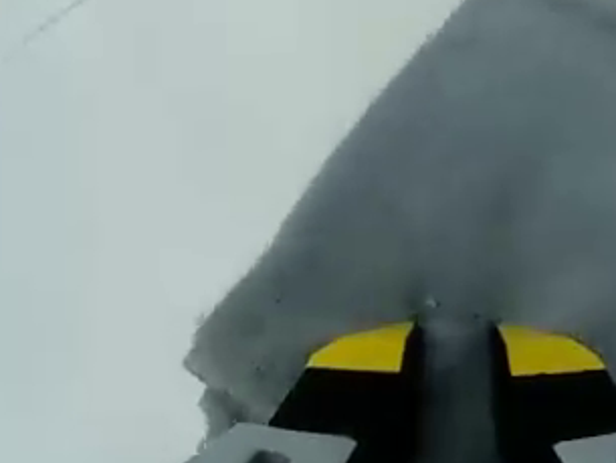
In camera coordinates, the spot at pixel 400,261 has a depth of 138mm.
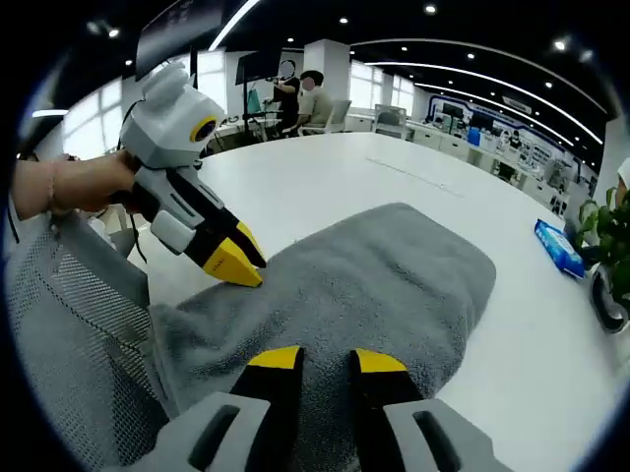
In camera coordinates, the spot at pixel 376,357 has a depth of 92mm.
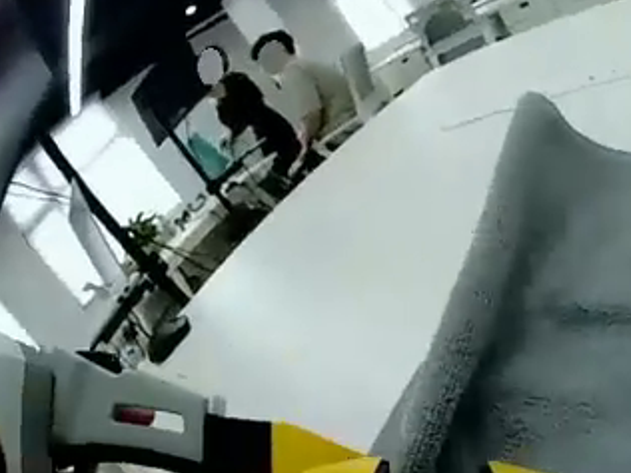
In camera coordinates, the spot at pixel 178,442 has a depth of 120mm.
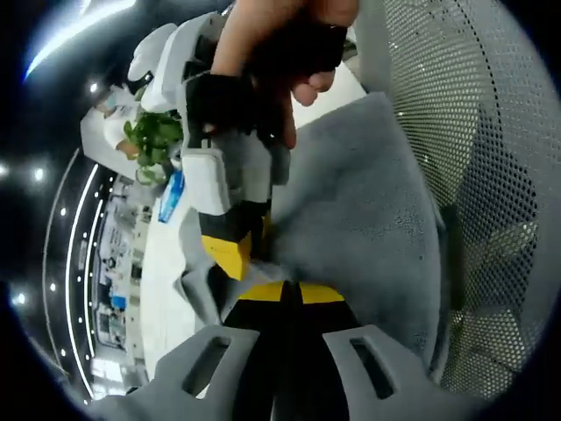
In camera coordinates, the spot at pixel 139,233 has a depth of 1988mm.
